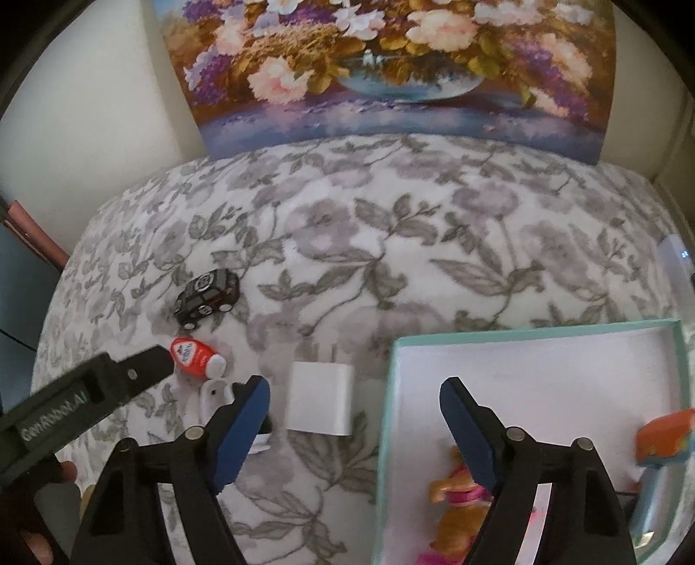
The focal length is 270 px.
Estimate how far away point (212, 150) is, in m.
0.323
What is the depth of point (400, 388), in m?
0.161
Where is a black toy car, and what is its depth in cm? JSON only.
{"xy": [207, 296], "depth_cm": 19.5}
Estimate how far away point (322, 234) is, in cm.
22.6
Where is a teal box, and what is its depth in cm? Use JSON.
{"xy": [534, 337], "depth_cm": 13.7}
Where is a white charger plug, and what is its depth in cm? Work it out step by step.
Pixel: (319, 401)
Edges: (286, 394), (352, 400)
Apparent size = sqrt((352 - 286)^2 + (400 - 394)^2) = 66 px
Actual size: about 3.8 cm
Depth = focal length * actual size / apparent size = 270 * 3.8 / 66 = 15.5 cm
